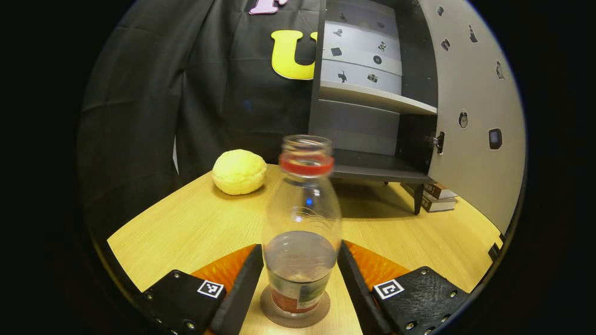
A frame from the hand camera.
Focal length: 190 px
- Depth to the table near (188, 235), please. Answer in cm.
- Roughly 30.5 centimeters
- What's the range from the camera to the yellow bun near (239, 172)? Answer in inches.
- Roughly 18.7 inches
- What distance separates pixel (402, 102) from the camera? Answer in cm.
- Roughly 36.6 centimeters
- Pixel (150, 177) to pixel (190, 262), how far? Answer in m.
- Roughly 0.902 meters
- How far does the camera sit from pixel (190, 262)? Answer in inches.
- Roughly 9.3 inches
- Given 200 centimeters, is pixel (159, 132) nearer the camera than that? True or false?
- True
